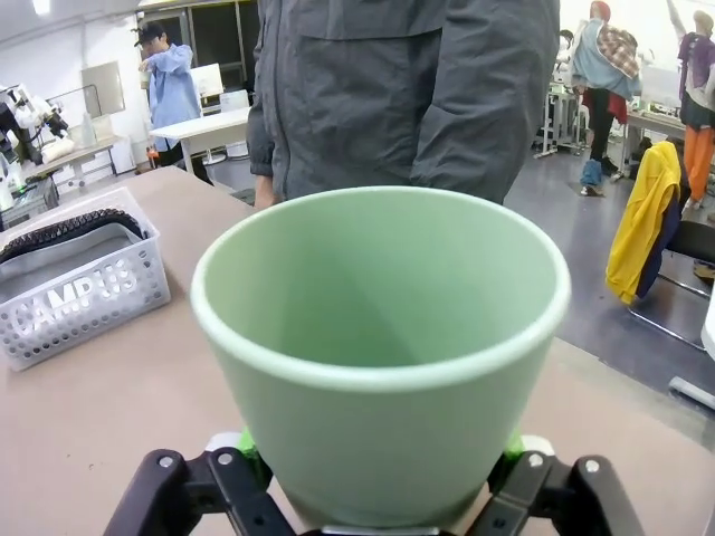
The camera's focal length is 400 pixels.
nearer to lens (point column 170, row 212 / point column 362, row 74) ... Point column 362, row 74
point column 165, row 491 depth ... 8.2 cm
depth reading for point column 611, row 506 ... 7.2 cm
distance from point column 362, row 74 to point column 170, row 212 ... 41.1 cm
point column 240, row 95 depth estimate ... 469.5 cm
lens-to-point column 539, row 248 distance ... 9.1 cm
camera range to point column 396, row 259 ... 12.7 cm
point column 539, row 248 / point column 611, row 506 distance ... 6.6 cm
